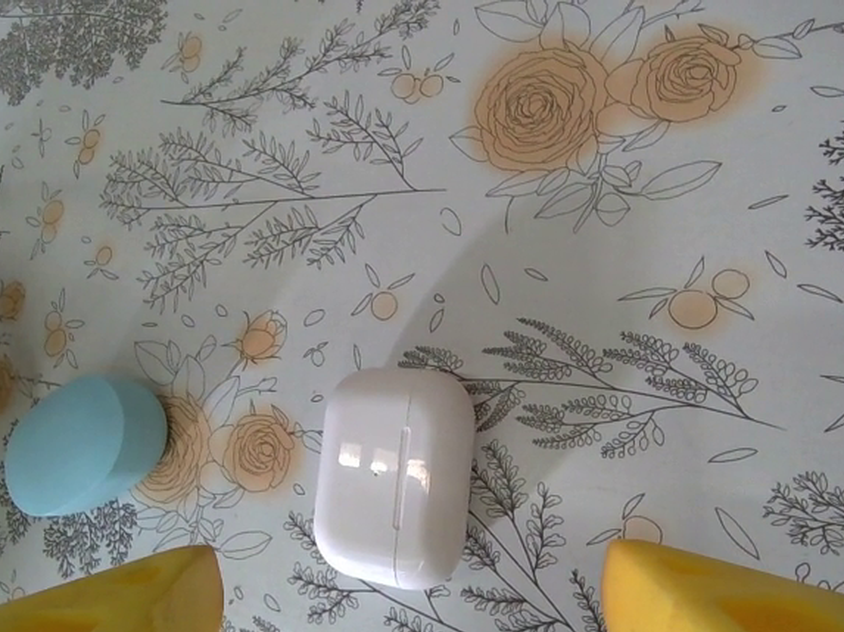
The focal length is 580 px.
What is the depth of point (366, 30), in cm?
20.7
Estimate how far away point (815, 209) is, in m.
0.144
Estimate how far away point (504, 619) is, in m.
0.156
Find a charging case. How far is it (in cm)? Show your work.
Position in the image: (394, 478)
Endpoints: (383, 586), (405, 370)
Size in pixels = sqrt((405 - 383)^2 + (586 - 370)^2) = 217 px
Physical size ≈ 5.8 cm
Distance from the camera = focal length * physical size / size in pixels = 580 * 5.8 / 217 = 15.5 cm
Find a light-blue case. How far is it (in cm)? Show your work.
Position in the image: (86, 445)
Endpoints: (9, 493), (158, 396)
Size in pixels = sqrt((158 - 9)^2 + (493 - 396)^2) = 178 px
Physical size ≈ 6.2 cm
Distance from the camera = focal length * physical size / size in pixels = 580 * 6.2 / 178 = 20.2 cm
